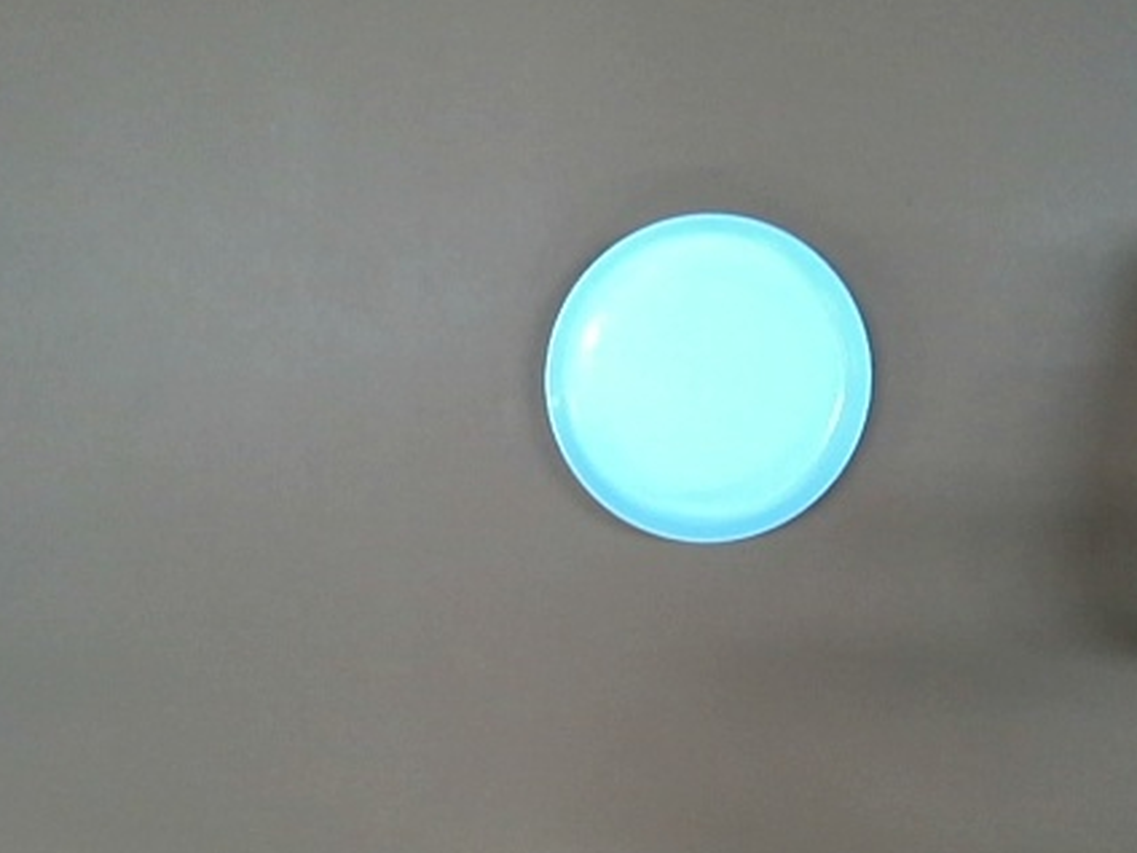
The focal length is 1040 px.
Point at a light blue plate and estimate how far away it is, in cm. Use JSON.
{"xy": [706, 379], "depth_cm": 60.5}
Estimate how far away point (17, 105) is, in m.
0.600
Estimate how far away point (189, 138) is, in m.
0.600
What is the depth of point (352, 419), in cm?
62.1
